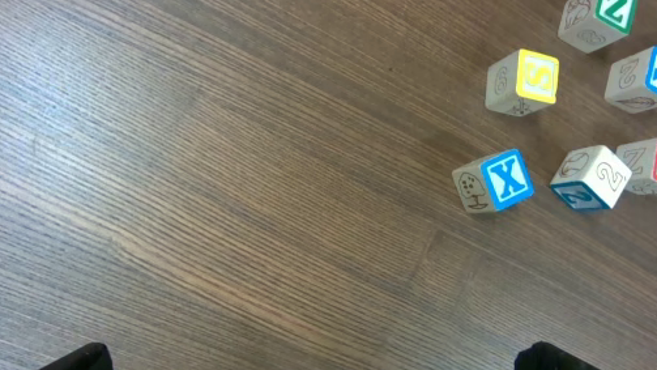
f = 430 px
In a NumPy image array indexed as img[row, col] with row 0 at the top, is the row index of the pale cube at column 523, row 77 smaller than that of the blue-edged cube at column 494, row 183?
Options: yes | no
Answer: yes
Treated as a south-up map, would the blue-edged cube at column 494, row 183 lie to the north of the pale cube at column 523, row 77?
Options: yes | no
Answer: yes
